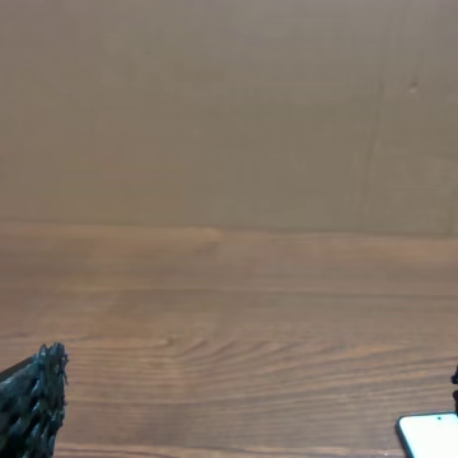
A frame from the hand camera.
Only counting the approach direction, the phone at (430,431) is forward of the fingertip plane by 6 in.
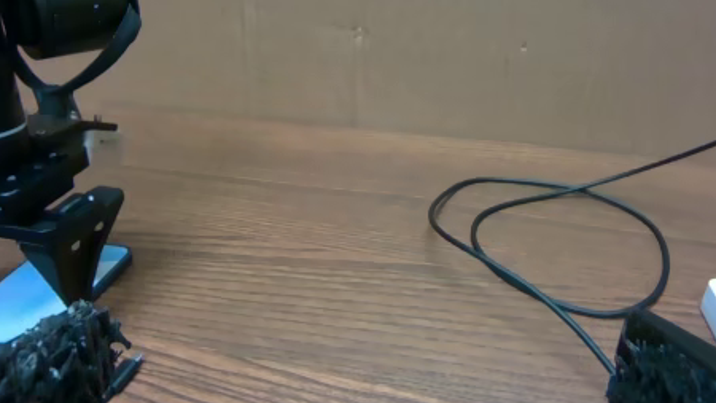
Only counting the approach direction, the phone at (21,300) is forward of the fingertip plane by 8 in.
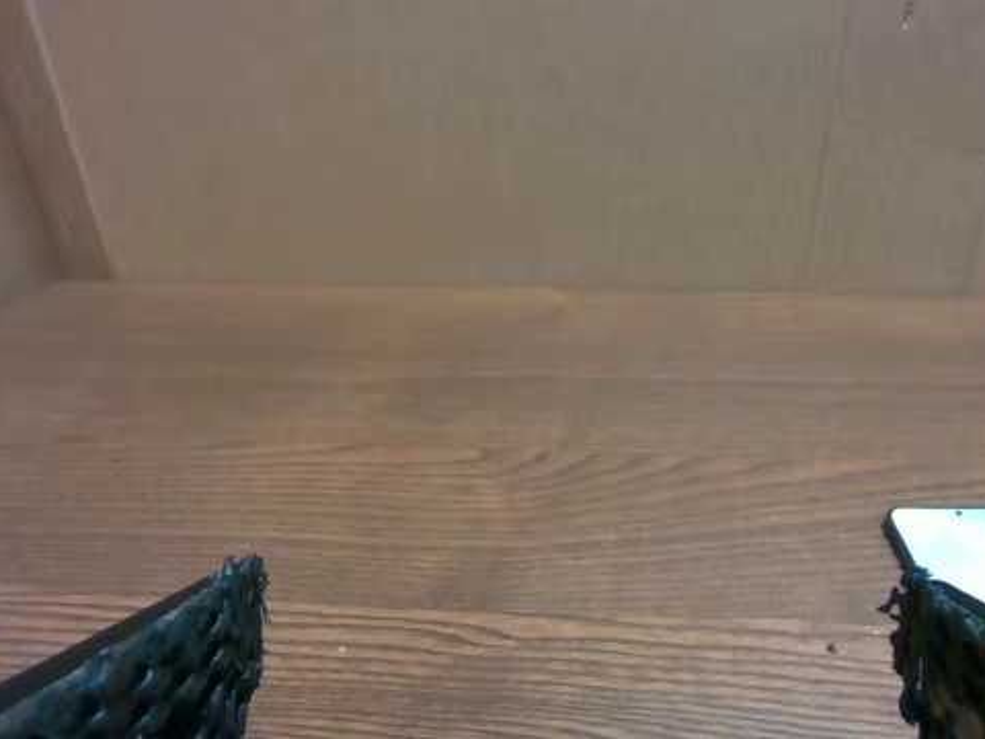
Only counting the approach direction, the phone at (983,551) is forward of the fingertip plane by 7 in.
